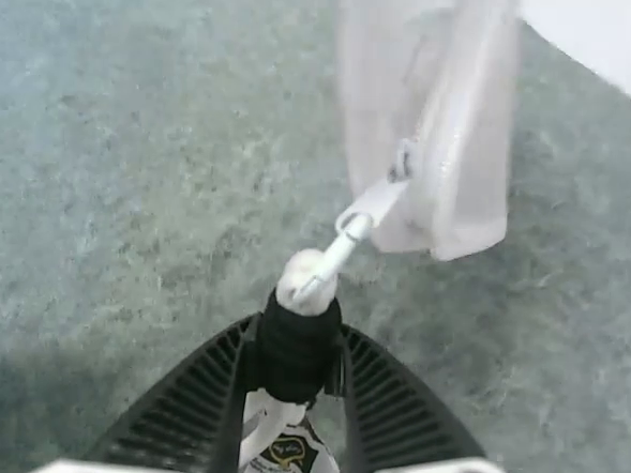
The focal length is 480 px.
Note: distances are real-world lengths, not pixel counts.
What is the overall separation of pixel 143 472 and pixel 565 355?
0.218 metres

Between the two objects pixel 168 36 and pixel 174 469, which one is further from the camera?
pixel 168 36

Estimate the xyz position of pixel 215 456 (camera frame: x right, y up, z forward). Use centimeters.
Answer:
(-1.7, -3.8, 8.5)

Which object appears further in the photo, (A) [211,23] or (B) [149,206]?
(A) [211,23]

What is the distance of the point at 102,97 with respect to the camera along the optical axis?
0.298m

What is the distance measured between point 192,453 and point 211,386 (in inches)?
0.75

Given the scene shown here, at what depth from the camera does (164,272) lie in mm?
236

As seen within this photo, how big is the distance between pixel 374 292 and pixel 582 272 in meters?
0.121

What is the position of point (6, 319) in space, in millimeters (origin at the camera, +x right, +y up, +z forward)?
(-134, -36, 213)

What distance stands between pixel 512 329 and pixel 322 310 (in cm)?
15.8

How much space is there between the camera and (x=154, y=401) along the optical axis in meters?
0.093

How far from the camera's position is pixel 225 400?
98mm

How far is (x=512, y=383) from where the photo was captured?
22.3cm

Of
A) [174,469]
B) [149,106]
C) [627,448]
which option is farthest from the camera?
[149,106]

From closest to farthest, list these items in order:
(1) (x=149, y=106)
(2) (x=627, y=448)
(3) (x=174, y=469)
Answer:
(3) (x=174, y=469)
(2) (x=627, y=448)
(1) (x=149, y=106)

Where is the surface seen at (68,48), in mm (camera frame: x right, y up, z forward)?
(-161, 123, 319)

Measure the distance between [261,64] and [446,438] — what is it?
0.296 m

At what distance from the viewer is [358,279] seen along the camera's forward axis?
244 millimetres

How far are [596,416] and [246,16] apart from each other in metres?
0.333

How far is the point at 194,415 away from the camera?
0.091 metres

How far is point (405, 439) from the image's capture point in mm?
87

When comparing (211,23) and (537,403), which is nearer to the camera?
(537,403)

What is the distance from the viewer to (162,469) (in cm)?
7.8
